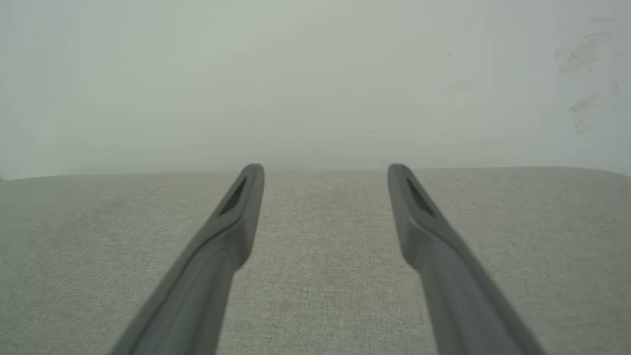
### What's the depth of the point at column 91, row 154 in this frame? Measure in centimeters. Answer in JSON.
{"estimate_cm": 74.2}

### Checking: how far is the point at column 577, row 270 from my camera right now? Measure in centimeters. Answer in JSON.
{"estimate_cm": 25.7}

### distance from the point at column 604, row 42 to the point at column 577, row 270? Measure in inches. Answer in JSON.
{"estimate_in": 17.3}

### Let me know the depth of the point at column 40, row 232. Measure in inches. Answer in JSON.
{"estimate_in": 15.0}

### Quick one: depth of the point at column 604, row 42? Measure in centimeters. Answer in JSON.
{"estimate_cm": 46.7}

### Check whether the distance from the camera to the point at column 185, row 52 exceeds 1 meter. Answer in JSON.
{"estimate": false}

